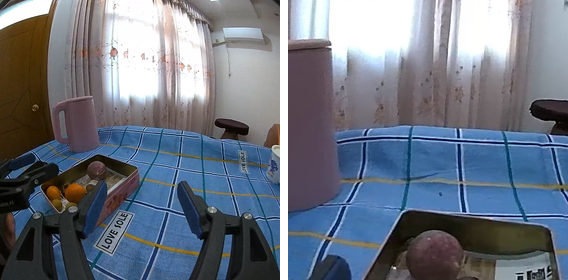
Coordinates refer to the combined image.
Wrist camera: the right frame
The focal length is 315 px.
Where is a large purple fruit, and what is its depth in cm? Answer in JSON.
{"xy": [435, 258], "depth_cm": 25.3}
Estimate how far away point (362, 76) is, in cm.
120.9
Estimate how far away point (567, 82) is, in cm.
254.8
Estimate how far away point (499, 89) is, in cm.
224.1
